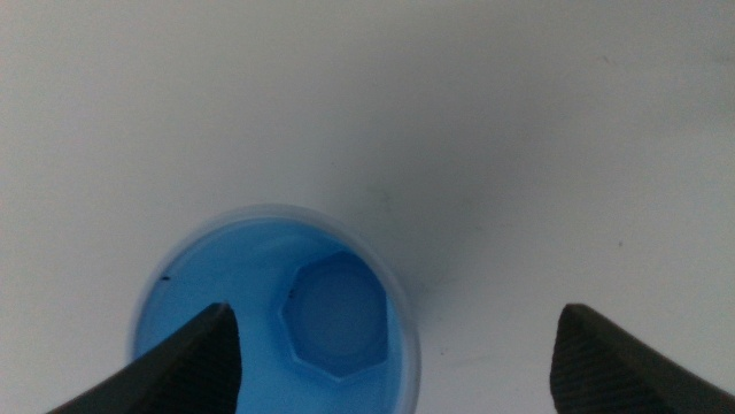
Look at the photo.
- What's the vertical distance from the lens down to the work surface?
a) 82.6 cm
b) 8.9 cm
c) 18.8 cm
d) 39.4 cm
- c)
